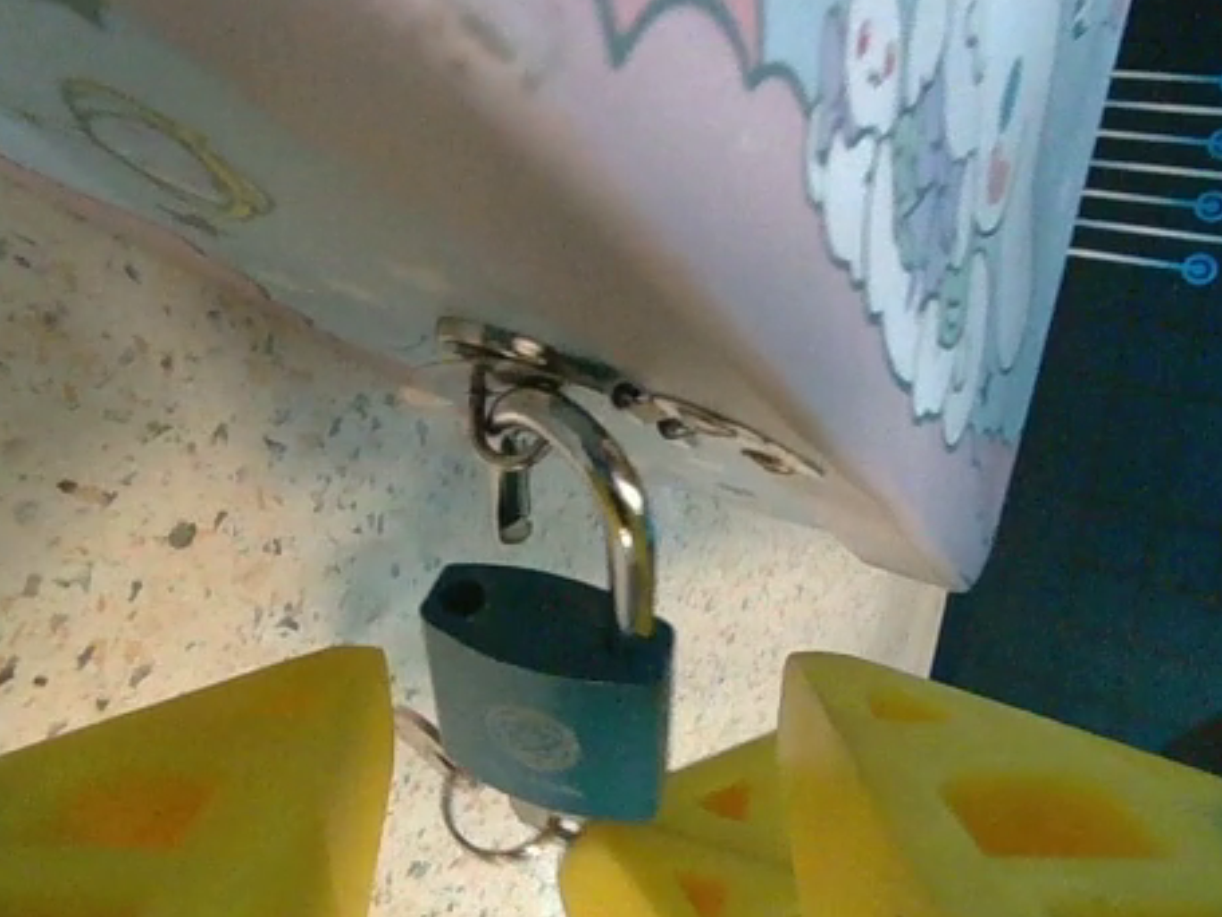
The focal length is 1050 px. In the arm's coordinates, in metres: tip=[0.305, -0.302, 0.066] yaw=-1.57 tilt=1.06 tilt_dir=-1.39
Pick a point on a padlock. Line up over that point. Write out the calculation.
Padlock: at (550, 693)
Spot straight below the gripper: (532, 683)
Offset right in the image ≈ 0.002 m
Offset up in the image ≈ -0.002 m
Image right, in the arm's axes = (cos(yaw), sin(yaw)) = (cos(-1.57), sin(-1.57)) = (0.001, -1.000)
Image up, in the arm's axes = (-sin(yaw), cos(yaw)) = (1.000, 0.001)
Move = offset right × image right + offset up × image up = 0.002 × (0.001, -1.000) + (-0.002) × (1.000, 0.001) = (-0.002, -0.002) m
Goal = tip + move = (0.305, -0.302) + (-0.002, -0.002) = (0.303, -0.304) m
Length of the move = √((-0.002)² + (-0.002)²) = 0.003 m
Already lined up (within 0.02 m)? 0.003 < 0.02, so yes
